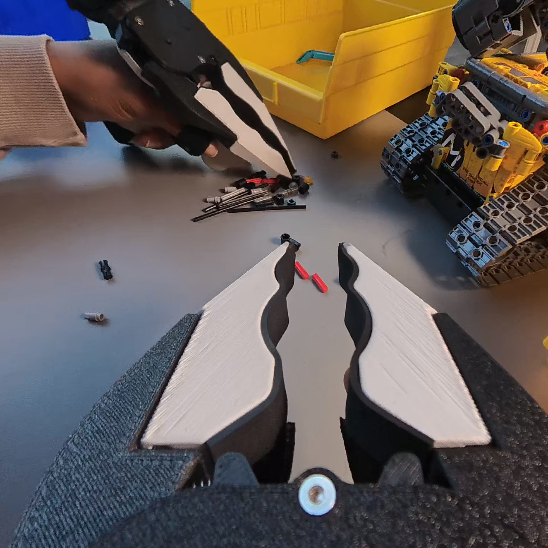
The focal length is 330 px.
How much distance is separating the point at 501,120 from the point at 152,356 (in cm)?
22.5

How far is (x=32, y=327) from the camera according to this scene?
0.733ft

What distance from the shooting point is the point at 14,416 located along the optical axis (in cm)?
18.8

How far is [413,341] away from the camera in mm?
81

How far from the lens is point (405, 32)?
337 millimetres

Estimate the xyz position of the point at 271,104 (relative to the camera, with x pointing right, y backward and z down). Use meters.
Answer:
(0.001, -0.390, -0.194)

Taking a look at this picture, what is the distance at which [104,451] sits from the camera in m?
0.066

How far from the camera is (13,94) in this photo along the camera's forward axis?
0.271m

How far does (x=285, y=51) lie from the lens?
498mm

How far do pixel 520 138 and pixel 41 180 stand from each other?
14.57 inches

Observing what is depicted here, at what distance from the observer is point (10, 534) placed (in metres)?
0.155

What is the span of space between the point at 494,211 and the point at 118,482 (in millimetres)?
245

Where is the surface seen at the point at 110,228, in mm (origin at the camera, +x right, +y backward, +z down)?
(-123, -282, -35)

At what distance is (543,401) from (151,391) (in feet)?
0.697

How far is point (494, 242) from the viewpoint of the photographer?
0.667ft

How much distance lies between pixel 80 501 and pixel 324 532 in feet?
0.131

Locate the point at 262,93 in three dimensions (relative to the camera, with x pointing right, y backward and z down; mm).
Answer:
(-8, -375, -198)
